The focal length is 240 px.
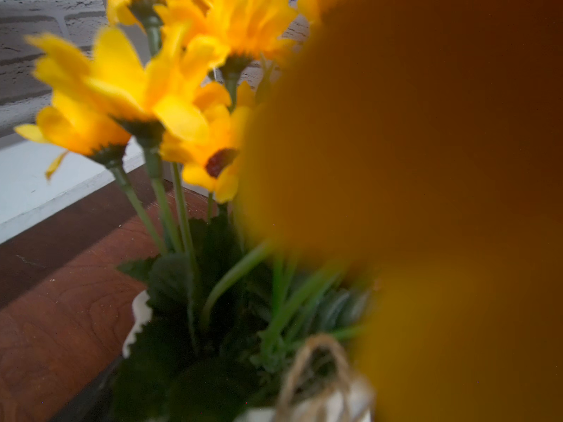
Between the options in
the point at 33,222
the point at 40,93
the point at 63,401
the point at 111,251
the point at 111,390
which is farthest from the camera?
the point at 40,93

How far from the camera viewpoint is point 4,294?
22.1 centimetres

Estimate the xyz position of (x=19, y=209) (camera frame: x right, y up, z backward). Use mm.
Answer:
(-182, 1, -145)

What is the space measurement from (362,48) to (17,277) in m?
0.382

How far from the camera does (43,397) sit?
0.540ft

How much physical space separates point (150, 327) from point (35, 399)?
20.9 centimetres

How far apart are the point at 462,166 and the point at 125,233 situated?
34.2 cm

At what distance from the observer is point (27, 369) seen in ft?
0.580

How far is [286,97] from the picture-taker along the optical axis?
0.045 m

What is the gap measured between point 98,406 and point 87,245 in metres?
0.292

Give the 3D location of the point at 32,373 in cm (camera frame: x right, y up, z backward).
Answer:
(-21.0, -12.9, -17.5)

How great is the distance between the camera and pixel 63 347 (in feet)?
0.626

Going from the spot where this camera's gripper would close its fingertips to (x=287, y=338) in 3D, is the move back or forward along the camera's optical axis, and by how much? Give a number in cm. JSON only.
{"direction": "back", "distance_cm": 2.3}

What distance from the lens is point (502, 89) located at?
37 mm

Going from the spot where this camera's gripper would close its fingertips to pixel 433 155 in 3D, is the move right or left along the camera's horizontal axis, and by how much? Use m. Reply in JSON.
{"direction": "right", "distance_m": 0.035}

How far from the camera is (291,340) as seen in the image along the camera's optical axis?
71 mm

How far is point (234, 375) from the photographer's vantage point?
0.064m

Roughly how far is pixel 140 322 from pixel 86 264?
25.7 cm

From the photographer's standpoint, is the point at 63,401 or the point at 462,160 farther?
the point at 63,401

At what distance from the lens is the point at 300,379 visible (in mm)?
70

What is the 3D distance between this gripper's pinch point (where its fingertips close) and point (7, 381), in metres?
0.243

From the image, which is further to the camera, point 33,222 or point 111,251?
point 111,251

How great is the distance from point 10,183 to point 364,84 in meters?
0.258

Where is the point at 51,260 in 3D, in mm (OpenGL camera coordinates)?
(-276, -56, -254)

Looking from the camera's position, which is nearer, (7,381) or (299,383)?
(299,383)

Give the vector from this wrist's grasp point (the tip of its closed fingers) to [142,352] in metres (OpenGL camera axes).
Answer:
(-0.029, 0.014, 0.031)

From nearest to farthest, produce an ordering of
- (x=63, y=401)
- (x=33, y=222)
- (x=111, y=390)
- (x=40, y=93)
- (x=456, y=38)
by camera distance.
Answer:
1. (x=456, y=38)
2. (x=111, y=390)
3. (x=33, y=222)
4. (x=63, y=401)
5. (x=40, y=93)
